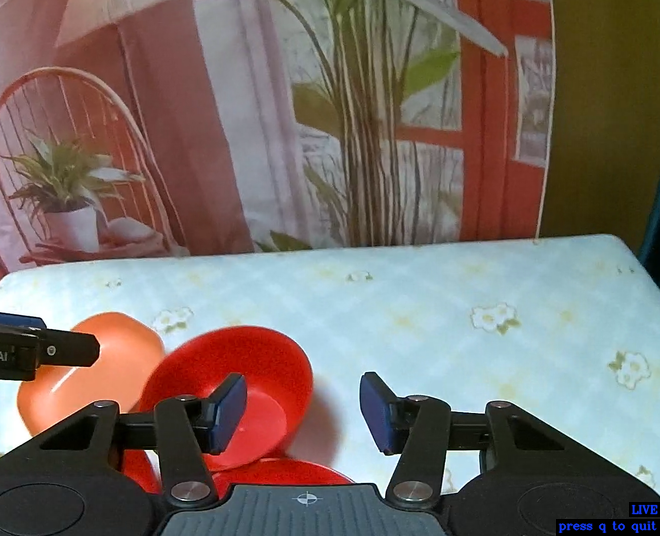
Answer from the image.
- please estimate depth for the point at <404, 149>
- Around 0.419 m
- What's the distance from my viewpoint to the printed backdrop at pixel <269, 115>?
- Around 0.425 m
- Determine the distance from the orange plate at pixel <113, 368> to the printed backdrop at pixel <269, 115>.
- Around 0.329 m
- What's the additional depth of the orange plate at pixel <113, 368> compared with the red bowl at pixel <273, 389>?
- Around 0.041 m
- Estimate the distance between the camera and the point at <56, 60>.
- Around 0.381 m
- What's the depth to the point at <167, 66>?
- Around 0.390 m
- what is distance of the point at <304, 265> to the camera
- Around 0.425 m
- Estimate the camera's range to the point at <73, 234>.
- Around 0.573 m
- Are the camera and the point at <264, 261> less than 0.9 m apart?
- Yes
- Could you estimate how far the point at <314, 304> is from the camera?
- Around 0.366 m
